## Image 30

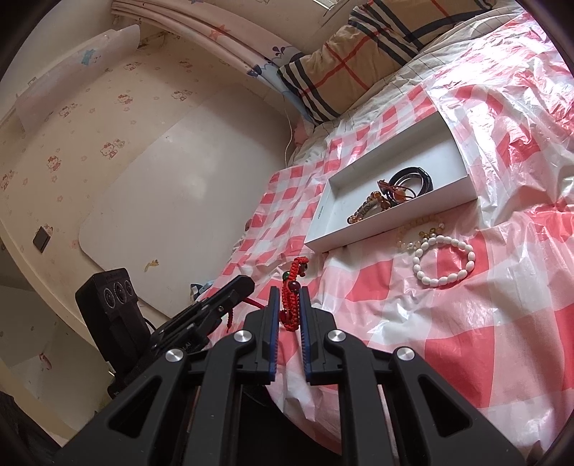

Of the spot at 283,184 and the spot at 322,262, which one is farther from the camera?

the spot at 283,184

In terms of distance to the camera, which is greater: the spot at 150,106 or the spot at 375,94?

the spot at 150,106

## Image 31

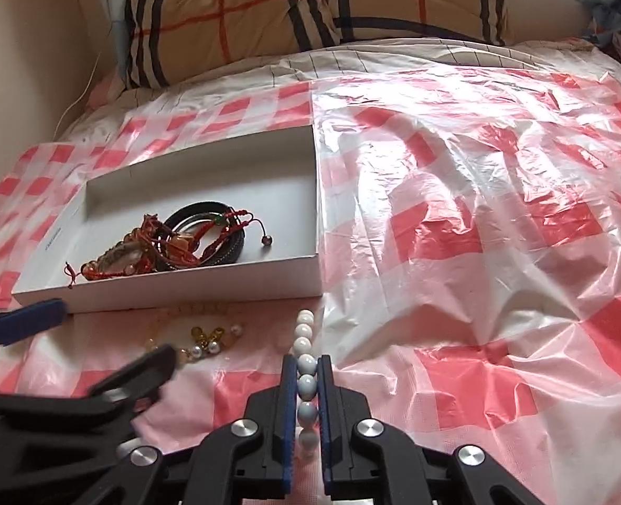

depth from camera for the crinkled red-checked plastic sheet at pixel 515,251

17.5 cm

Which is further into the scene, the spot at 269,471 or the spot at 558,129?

the spot at 558,129

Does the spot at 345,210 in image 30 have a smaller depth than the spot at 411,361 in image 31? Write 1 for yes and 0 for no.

0

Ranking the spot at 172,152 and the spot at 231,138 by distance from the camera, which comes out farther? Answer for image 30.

the spot at 231,138

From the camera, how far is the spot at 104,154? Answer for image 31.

49.5 cm

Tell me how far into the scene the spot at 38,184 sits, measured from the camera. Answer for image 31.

49.9 cm

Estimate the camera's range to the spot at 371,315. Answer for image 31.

17.0 cm

